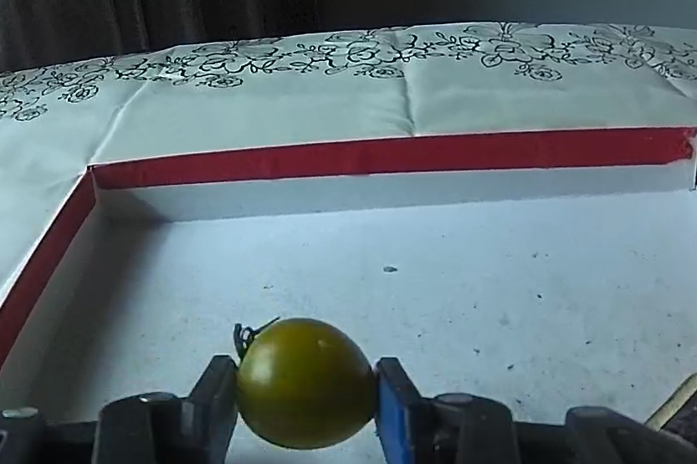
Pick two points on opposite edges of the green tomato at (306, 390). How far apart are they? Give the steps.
Physical size ~ 3.0 cm
Opposite edges: (303, 317), (309, 449)
Apparent size = sqrt((309 - 303)**2 + (449 - 317)**2) = 132 px
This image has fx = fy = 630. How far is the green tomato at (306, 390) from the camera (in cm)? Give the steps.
Distance from the camera = focal length * physical size / apparent size = 630 * 3.0 / 132 = 14.3 cm
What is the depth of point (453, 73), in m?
0.429
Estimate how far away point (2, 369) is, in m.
0.199
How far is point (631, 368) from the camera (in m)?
0.199
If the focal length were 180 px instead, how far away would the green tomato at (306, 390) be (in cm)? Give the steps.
Distance from the camera = focal length * physical size / apparent size = 180 * 3.0 / 132 = 4.1 cm
